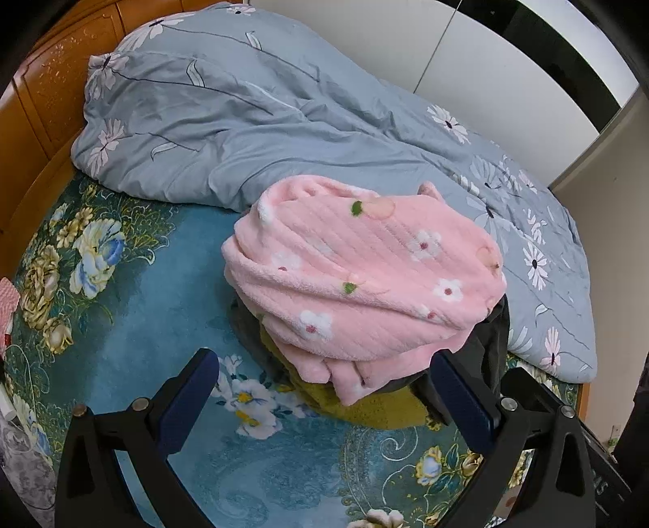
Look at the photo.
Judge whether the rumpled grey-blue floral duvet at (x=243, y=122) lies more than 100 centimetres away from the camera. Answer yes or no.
No.
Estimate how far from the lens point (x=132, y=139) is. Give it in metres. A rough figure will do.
Depth: 0.41 metres.
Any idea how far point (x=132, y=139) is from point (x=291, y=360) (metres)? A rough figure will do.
Straight line: 0.62 metres.
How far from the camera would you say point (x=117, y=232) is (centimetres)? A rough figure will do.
Looks like 44 centimetres.
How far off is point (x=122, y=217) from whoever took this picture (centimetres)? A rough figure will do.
The depth is 45 centimetres.
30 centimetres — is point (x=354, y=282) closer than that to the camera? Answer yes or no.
Yes.
